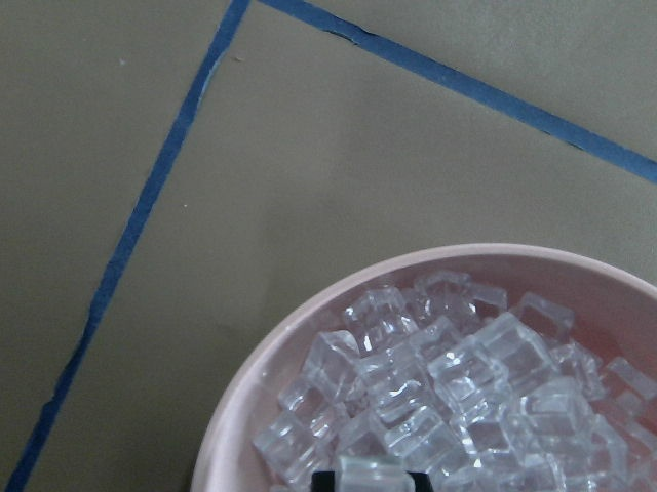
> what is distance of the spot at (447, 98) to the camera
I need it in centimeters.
24.9 cm
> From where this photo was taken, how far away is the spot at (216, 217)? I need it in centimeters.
25.8 cm
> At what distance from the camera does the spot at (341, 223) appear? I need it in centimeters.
25.4 cm
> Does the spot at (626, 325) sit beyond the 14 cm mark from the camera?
yes
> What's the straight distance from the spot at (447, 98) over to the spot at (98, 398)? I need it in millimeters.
251 mm
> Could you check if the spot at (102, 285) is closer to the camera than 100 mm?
no
